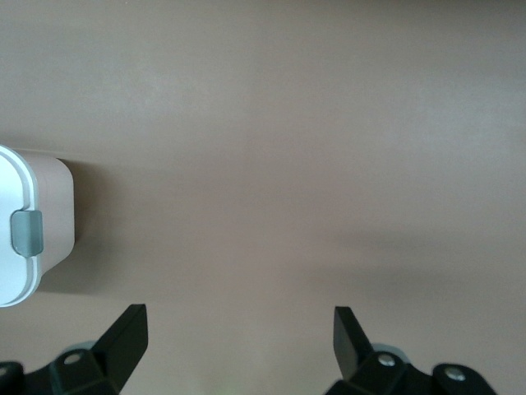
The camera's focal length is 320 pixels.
The forward distance from the fingertips along the gripper's axis to the white plastic lid is 272 millimetres.
The side of the gripper that the white plastic lid is on is the left.
In the end effector's frame, the white plastic lid's up/down displacement from the approach line is 3 millimetres up.
